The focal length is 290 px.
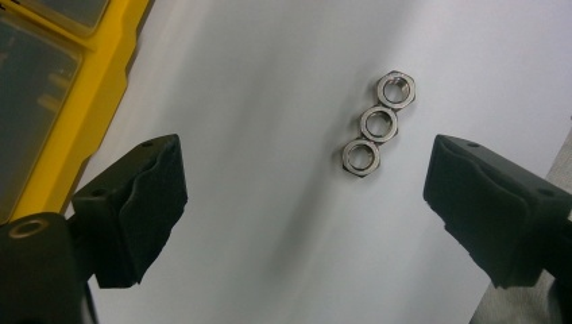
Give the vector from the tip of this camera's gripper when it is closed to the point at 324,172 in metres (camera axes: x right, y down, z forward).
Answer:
(0.014, 0.000, 0.066)

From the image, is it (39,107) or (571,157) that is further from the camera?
(571,157)

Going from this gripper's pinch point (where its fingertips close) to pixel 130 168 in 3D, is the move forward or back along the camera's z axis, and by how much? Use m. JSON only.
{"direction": "back", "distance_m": 0.036}

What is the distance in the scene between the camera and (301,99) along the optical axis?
0.181 metres

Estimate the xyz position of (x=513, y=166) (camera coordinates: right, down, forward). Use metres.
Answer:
(0.059, 0.001, 0.075)

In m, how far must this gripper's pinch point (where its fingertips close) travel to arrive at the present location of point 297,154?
0.069

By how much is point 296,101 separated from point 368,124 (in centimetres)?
4.6

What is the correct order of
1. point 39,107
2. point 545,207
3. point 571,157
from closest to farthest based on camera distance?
point 545,207 < point 39,107 < point 571,157

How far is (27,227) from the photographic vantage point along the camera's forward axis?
63 millimetres

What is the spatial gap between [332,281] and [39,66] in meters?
0.197

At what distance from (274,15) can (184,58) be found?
0.064 meters

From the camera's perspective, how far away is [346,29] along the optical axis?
0.179m

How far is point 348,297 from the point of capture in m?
0.175

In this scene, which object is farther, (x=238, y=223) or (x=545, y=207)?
(x=238, y=223)

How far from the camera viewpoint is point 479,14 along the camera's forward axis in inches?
6.76

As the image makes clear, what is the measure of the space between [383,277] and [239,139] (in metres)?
0.121

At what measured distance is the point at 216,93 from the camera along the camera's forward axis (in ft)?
0.611

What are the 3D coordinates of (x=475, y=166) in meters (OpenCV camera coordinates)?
(0.051, 0.001, 0.077)

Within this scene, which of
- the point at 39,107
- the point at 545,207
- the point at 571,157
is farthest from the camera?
the point at 571,157

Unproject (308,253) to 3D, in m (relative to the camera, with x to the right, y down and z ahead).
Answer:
(0.014, 0.056, 0.178)

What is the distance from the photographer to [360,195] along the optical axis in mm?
176

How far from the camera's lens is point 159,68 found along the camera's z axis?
7.49 inches

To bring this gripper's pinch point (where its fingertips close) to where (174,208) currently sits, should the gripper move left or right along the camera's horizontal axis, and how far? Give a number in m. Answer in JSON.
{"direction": "left", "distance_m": 0.045}

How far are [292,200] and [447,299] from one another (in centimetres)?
10.7

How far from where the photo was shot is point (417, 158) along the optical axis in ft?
0.568
